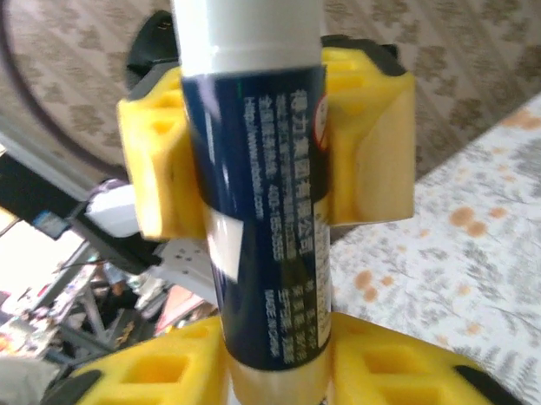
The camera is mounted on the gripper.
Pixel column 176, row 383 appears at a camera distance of 60 millimeters.
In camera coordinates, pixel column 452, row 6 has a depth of 591 millimeters.
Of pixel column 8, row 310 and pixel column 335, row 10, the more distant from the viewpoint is pixel column 8, row 310.
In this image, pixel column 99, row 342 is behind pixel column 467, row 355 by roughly 2839 millimeters.
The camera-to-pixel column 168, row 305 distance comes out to 1109 millimeters.
